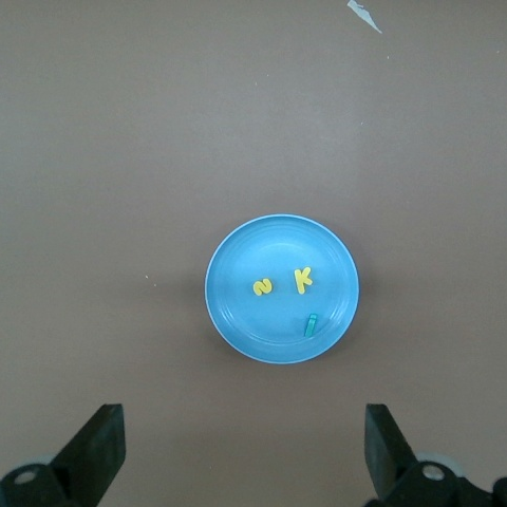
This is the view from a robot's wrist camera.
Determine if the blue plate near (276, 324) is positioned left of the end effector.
no

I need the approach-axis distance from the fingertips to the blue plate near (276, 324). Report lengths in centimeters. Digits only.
38.7

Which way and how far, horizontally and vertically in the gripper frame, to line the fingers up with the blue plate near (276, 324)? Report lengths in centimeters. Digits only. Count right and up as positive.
[1.6, -6.2]

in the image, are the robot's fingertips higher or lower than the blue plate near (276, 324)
lower

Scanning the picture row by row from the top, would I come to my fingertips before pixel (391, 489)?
yes

